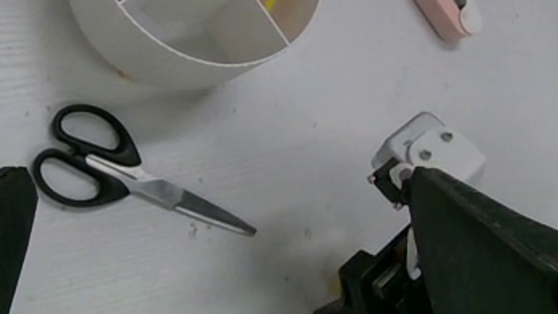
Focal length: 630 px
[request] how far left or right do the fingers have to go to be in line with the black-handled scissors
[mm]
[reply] left by 76
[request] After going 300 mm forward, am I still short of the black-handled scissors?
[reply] no
